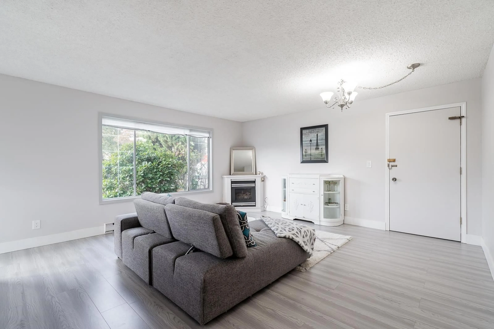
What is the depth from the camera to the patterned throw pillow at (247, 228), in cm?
207.8
